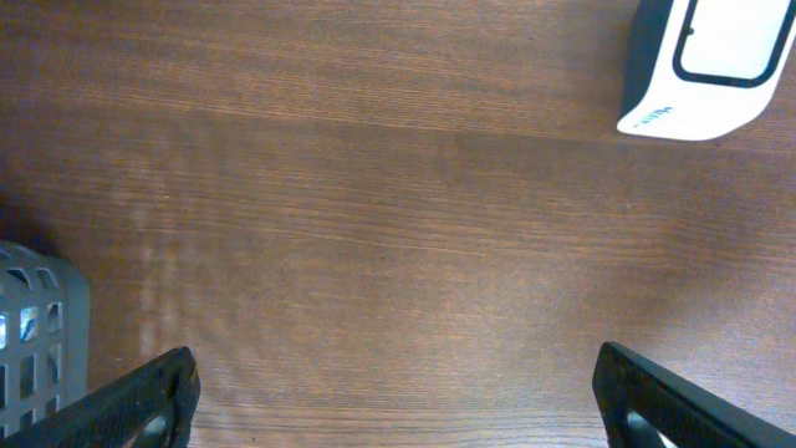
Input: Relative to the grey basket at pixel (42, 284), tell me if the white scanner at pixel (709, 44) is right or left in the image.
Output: Right
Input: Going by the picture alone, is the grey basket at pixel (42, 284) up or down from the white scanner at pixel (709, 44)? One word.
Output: Down
